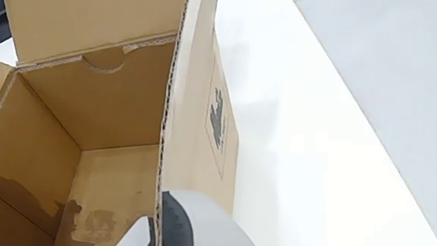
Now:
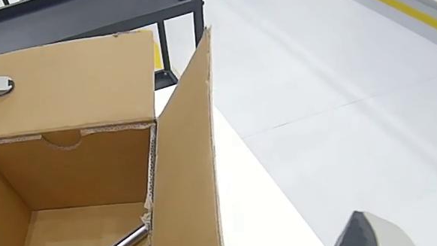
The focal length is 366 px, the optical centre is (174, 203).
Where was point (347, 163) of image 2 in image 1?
out of view
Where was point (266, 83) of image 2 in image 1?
out of view
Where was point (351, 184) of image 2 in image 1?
out of view
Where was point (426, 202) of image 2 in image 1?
out of view
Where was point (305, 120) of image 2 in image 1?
out of view
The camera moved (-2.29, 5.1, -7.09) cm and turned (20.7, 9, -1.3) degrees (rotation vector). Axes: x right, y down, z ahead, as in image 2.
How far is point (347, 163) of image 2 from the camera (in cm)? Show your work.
Same point in image 1: out of view, so can't triangulate
Estimated depth ≈ 138.2 cm
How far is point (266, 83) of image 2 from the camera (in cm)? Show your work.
Same point in image 1: out of view, so can't triangulate
Estimated depth ≈ 177.0 cm
